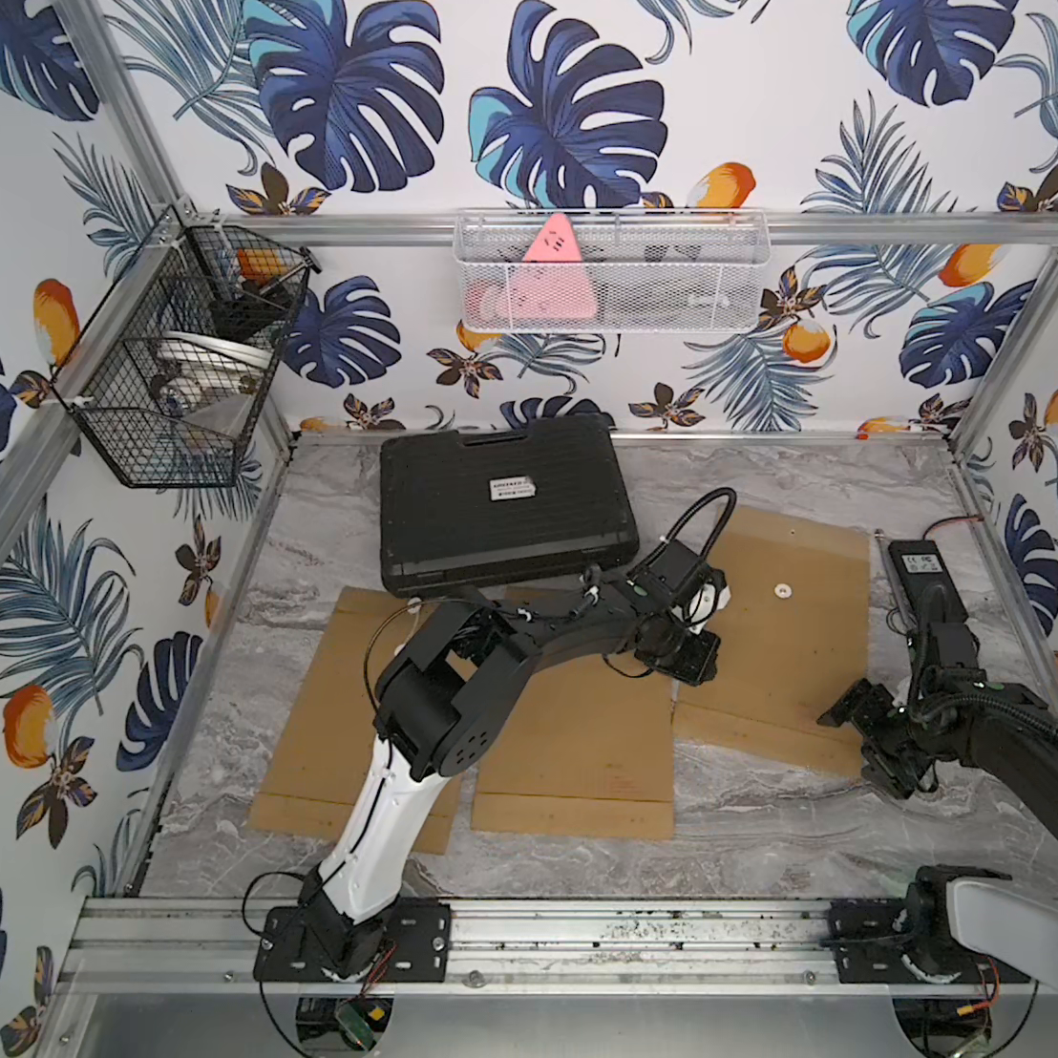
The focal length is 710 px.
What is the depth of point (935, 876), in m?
0.681
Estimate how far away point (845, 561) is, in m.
1.084
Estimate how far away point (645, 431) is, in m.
1.288
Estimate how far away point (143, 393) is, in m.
0.831
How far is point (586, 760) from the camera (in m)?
0.889
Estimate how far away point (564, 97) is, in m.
0.836
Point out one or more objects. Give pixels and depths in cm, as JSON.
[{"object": "black wire basket", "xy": [162, 381], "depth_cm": 85.3}, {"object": "pink triangular power strip", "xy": [551, 282], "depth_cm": 93.1}, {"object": "black power adapter brick", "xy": [923, 566], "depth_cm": 104.4}]
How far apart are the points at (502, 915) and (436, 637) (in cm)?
40.2
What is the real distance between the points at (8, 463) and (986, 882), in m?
0.972
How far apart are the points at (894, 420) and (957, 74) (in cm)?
59.1
